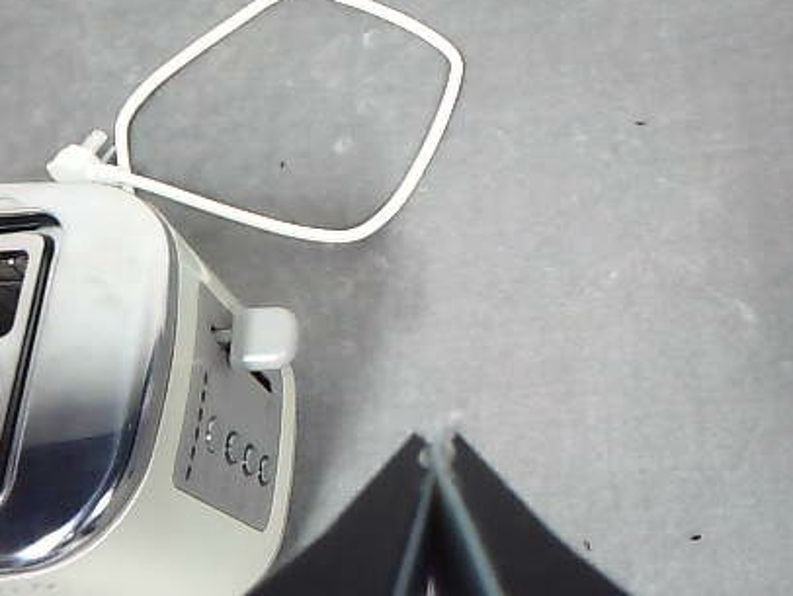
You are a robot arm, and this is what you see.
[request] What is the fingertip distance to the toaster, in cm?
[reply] 22.4 cm
